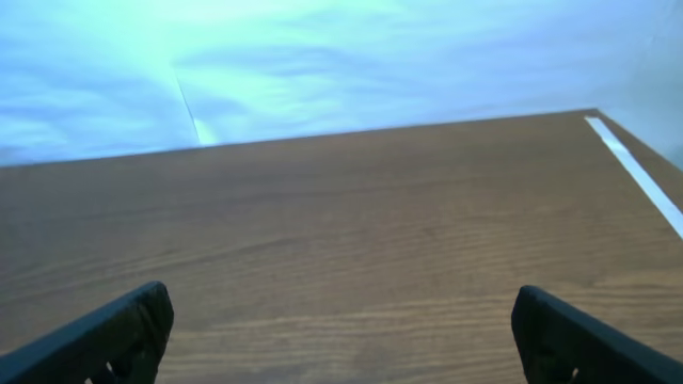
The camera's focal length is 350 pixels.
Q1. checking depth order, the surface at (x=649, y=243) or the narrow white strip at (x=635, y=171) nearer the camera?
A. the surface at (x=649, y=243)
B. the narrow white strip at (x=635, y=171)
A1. A

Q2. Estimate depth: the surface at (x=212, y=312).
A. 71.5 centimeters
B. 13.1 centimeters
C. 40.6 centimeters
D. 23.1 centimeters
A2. C

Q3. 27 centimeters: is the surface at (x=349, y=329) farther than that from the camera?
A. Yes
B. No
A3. A

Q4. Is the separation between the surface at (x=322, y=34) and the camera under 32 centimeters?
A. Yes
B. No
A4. B

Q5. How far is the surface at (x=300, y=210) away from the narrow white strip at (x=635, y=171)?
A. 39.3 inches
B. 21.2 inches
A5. B

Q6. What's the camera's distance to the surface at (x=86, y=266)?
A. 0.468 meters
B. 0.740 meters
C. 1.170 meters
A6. A

